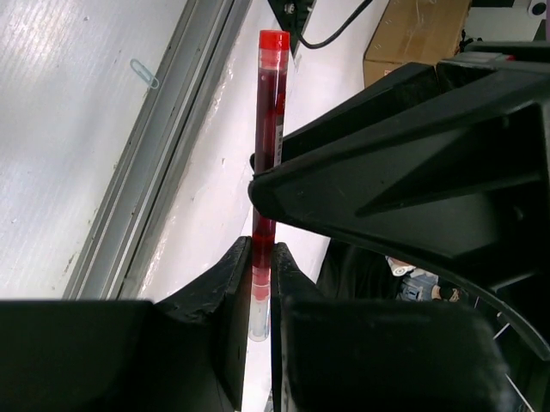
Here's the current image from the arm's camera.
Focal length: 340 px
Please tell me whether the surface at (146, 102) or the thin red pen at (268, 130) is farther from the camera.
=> the surface at (146, 102)
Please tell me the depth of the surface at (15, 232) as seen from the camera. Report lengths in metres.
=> 0.197m
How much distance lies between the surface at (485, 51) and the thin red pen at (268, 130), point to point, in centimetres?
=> 8.0cm
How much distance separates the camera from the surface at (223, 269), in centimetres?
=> 10.5cm
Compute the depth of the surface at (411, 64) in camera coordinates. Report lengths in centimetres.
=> 13.4cm
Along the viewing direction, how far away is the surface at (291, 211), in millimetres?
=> 109mm
